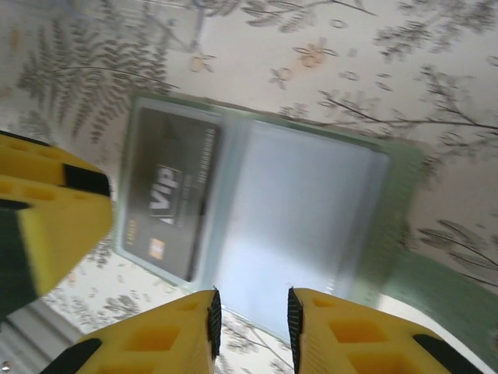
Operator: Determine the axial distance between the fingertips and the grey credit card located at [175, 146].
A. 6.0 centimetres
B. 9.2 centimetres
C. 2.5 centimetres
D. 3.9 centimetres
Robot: B. 9.2 centimetres
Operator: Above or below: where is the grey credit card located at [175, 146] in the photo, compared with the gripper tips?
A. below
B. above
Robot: B. above
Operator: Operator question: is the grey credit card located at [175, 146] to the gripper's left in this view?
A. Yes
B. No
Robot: A. Yes
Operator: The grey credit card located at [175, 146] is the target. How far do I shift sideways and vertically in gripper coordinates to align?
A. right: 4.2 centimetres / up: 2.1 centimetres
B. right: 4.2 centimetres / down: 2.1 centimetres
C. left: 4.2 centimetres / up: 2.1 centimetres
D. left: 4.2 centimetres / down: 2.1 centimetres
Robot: C. left: 4.2 centimetres / up: 2.1 centimetres
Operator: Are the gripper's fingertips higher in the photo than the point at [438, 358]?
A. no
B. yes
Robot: B. yes
